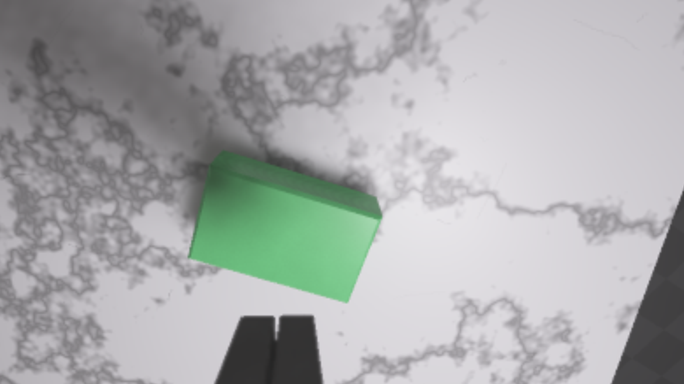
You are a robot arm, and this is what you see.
Q: What move in the plane normal to the approach direction makes the tool tip face the spot at (21,7) head-on? Report lengths in inches.
A: Left: 4.1 inches; up: 3.6 inches.
Q: How far is it from the fingertips to the block at (283,227)? Report lengths in inches.
A: ~2.3 inches.
Q: 2 inches forward along the gripper axis — would that still leave it short of the spot at (62,293)?
A: Yes.
Q: Along the line the hand is pointing, how far ahead of the fingertips does the spot at (21,7) lie? Report lengths in inches.
A: ~3.3 inches.
Q: Where does the spot at (62,293) sit, left or right, with respect to the gripper?
A: Left.
